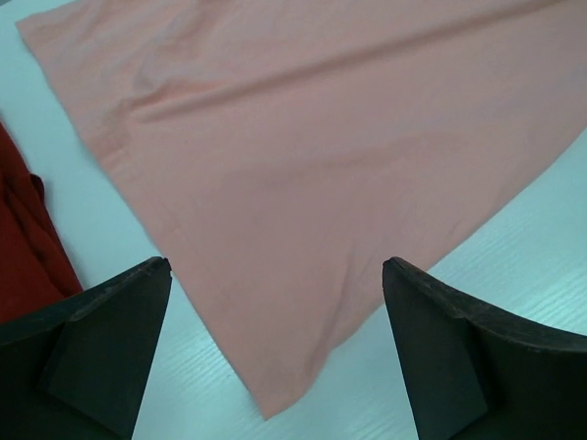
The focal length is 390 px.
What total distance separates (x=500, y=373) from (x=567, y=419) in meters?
0.01

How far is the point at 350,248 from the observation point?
1.010 feet

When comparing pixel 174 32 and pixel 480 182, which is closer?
pixel 480 182

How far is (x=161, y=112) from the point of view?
352 mm

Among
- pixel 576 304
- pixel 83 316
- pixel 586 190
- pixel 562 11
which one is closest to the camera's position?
pixel 83 316

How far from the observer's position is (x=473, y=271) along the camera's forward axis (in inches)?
11.69

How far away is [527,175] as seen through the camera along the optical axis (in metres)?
0.32

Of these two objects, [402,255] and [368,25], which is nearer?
[402,255]

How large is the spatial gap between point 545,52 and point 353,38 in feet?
0.57

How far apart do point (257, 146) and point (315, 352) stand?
178 mm

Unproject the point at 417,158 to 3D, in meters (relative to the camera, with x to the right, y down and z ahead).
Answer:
(0.105, -0.052, 0.325)

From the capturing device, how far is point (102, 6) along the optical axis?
393mm

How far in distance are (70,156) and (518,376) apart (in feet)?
1.25

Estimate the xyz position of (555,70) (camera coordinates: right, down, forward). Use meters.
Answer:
(0.233, -0.133, 0.341)

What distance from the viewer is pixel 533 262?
0.972ft

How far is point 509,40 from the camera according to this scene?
35.2 cm

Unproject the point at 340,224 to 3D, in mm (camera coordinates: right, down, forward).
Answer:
(38, 4, 314)

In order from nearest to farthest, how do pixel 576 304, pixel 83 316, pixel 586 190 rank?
pixel 83 316 → pixel 576 304 → pixel 586 190

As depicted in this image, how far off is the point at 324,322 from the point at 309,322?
0.01 m

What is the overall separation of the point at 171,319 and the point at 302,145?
18.0cm

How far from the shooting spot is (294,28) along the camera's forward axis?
14.58 inches

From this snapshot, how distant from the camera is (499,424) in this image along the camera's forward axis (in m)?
0.07

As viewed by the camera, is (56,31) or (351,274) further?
(56,31)
